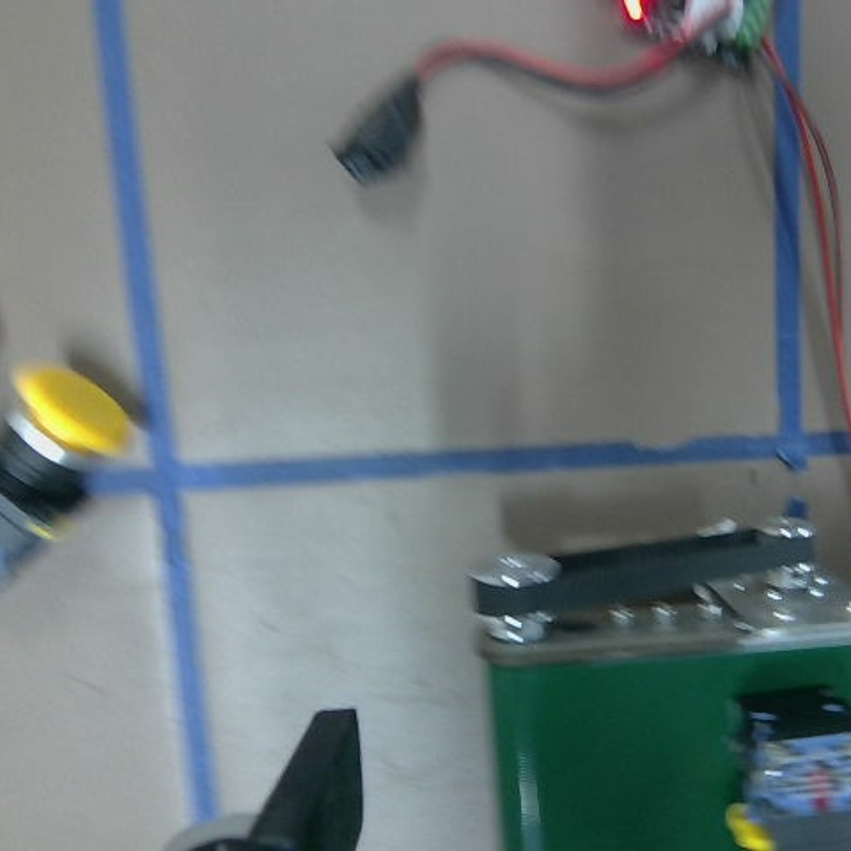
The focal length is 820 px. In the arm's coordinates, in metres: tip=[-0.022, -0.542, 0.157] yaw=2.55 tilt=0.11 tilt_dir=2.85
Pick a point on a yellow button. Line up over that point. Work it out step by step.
Yellow button: pixel (68, 406)
Where the gripper would land: (553, 593)
Offset right in the picture ≈ -0.156 m
Offset up in the picture ≈ 0.059 m
Picture right, in the arm's axes = (cos(yaw), sin(yaw)) = (cos(2.55), sin(2.55)) = (-0.830, 0.558)
Picture up, in the arm's axes = (-sin(yaw), cos(yaw)) = (-0.558, -0.830)
Move = offset right · picture right + offset up · picture up = -0.156 · (-0.830, 0.558) + 0.059 · (-0.558, -0.830) = (0.097, -0.136) m
New position = tip + move = (-0.022, -0.542) + (0.097, -0.136) = (0.075, -0.678) m
Length of the move = √(0.097² + (-0.136)²) = 0.167 m
Lined up before moving (within 0.02 m)? 0.167 ≥ 0.02, so no
